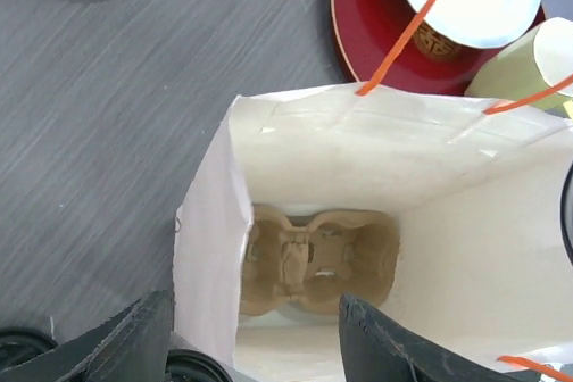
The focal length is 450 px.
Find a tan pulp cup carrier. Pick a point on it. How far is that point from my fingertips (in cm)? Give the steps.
Where the fingertips would meet: pixel (253, 301), depth ≈ 14.9 cm
Tan pulp cup carrier: pixel (345, 252), depth ≈ 43.8 cm
Forward = object depth - fingertip depth = 43.8 - 14.9 = 28.9 cm
Right of the fingertips ≈ 8.3 cm
Down from the fingertips ≈ -1.2 cm
Distance = √(forward² + right² + down²) = √(28.9² + 8.3² + (-1.2)²) = 30.1 cm
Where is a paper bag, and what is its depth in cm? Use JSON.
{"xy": [468, 181], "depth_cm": 32.1}
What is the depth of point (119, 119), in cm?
43.2
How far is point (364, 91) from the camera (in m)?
0.207
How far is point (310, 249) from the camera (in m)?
0.422
